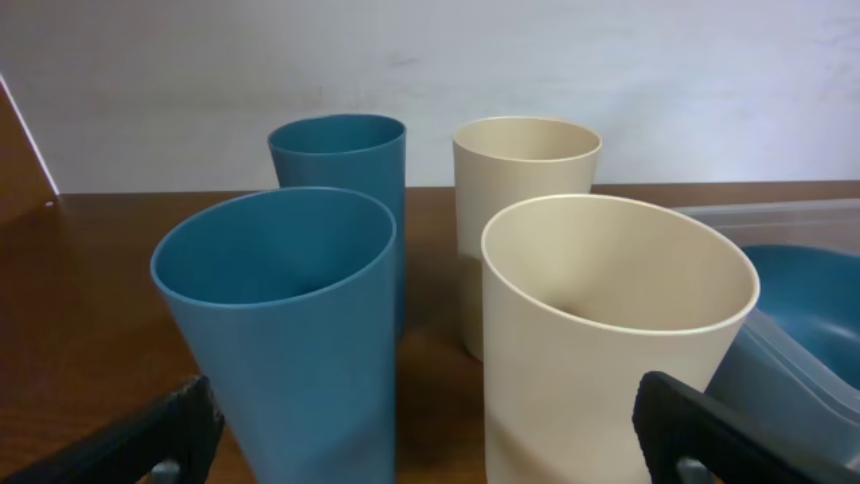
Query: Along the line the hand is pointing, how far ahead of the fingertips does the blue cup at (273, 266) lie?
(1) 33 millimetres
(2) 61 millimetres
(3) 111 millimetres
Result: 3
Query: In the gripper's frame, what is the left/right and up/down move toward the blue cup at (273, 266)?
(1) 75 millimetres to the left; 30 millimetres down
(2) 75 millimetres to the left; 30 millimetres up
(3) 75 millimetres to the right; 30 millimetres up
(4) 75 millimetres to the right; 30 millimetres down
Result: 1
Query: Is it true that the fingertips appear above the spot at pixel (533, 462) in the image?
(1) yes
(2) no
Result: 1
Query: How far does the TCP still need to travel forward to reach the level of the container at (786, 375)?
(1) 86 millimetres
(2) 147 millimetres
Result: 1
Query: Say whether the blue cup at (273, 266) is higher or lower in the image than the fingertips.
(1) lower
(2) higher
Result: 2
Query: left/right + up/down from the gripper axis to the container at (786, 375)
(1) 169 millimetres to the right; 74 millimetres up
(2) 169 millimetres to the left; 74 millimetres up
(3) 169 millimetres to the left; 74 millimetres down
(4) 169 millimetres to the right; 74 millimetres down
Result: 4
